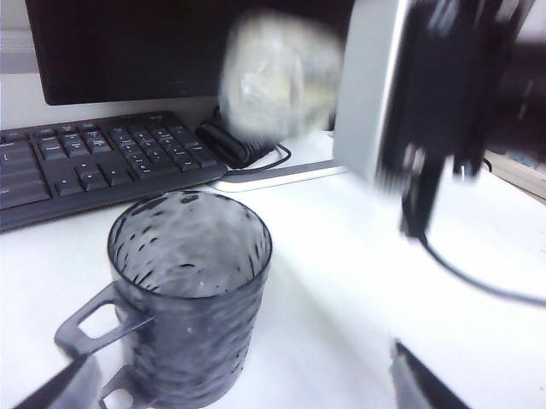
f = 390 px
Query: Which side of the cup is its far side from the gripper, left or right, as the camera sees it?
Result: left
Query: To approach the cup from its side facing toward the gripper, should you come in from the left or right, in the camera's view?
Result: right
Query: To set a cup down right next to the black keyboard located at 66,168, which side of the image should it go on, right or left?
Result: left
